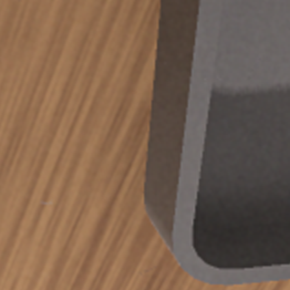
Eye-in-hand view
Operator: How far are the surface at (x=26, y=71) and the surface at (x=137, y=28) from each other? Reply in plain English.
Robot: Best guess: 37 millimetres.
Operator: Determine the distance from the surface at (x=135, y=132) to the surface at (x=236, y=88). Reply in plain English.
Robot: About 34 millimetres.
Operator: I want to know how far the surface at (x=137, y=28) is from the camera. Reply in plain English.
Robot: Estimated at 219 millimetres.
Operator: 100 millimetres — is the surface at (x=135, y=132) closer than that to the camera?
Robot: no
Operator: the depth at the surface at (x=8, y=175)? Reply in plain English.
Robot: Around 224 millimetres.
